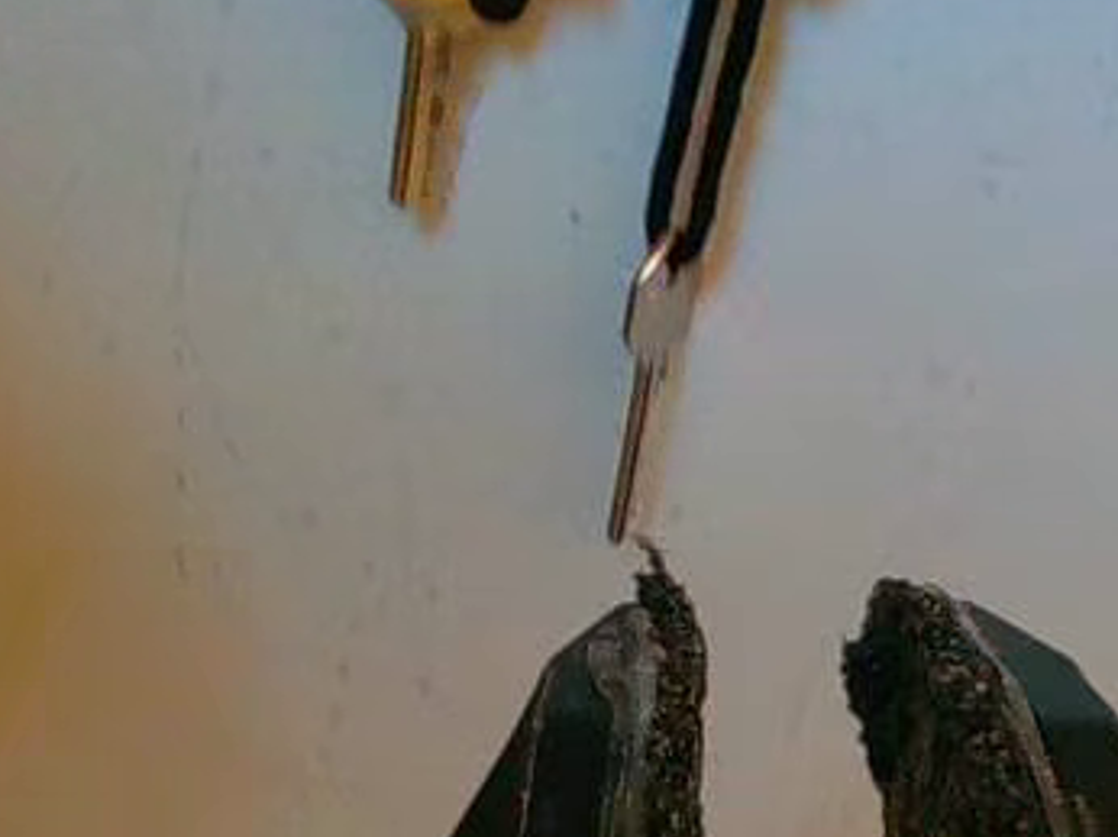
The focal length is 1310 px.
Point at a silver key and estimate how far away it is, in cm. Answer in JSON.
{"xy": [660, 295], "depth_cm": 18.8}
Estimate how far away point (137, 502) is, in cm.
23.7
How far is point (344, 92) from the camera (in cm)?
20.5
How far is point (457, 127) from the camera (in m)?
0.199
